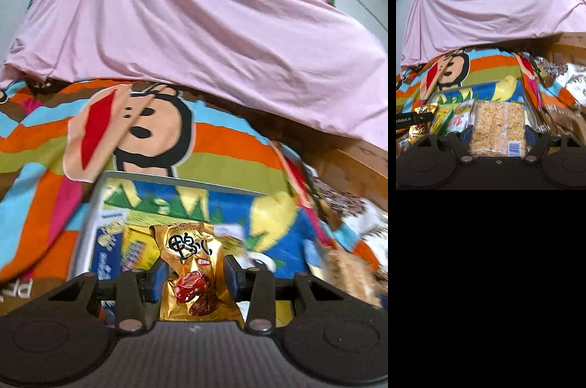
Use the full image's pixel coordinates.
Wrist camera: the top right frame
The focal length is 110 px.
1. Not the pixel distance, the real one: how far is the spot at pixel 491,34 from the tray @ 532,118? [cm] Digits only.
51.1
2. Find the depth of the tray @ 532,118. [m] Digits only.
0.236
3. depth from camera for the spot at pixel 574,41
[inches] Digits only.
13.8
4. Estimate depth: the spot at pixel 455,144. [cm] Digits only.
7.1
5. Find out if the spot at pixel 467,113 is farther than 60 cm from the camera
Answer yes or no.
no
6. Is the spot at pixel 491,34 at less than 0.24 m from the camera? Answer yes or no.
no
